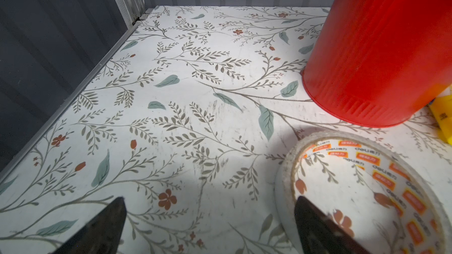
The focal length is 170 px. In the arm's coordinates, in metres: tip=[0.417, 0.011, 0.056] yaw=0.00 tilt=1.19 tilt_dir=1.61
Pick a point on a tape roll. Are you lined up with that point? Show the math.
Tape roll: at (282, 194)
Spot straight below the gripper: (213, 223)
Gap right in the picture ≈ 0.048 m
Gap up in the picture ≈ 0.011 m
Picture right, in the arm's axes = (cos(yaw), sin(yaw)) = (cos(0.00), sin(0.00)) = (1.000, 0.000)
Picture up, in the arm's axes = (-sin(yaw), cos(yaw)) = (0.000, 1.000)
Move = gap right · picture right + gap up · picture up = 0.048 · (1.000, 0.000) + 0.011 · (0.000, 1.000) = (0.048, 0.011) m
New position = tip + move = (0.417, 0.011) + (0.048, 0.011) = (0.465, 0.022) m
Length of the move = √(0.048² + 0.011²) = 0.049 m
Lined up (within 0.02 m)? 0.049 ≥ 0.02, so no
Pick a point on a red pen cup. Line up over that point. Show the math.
Red pen cup: at (376, 49)
Spot straight below the gripper: (213, 223)
Gap right in the picture ≈ 0.122 m
Gap up in the picture ≈ 0.084 m
Picture right, in the arm's axes = (cos(yaw), sin(yaw)) = (cos(0.00), sin(0.00)) = (1.000, 0.000)
Picture up, in the arm's axes = (-sin(yaw), cos(yaw)) = (0.000, 1.000)
Move = gap right · picture right + gap up · picture up = 0.122 · (1.000, 0.000) + 0.084 · (0.000, 1.000) = (0.122, 0.084) m
New position = tip + move = (0.417, 0.011) + (0.122, 0.084) = (0.539, 0.095) m
Length of the move = √(0.122² + 0.084²) = 0.148 m
Lined up before moving (within 0.02 m)? 0.148 ≥ 0.02, so no
